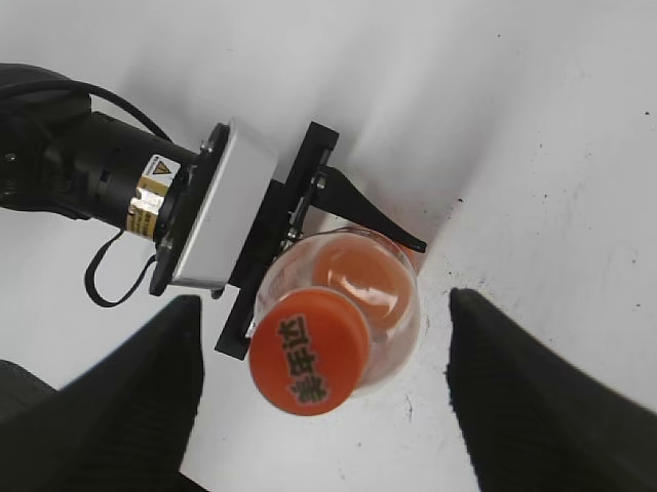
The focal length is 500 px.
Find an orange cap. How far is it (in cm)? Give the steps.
Location: (309, 356)
Opposite edges: (285, 410), (333, 292)
Size in the image = √((333 − 285)² + (410 − 292)²) = 127 px
Physical size ≈ 3.2 cm
Depth = focal length × physical size ÷ size in the image = 500 × 3.2 ÷ 127 = 12.6 cm
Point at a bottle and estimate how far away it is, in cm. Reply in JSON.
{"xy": [336, 310], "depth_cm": 13.1}
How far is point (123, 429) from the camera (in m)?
0.08
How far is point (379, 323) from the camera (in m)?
0.16
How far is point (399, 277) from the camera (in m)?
0.18
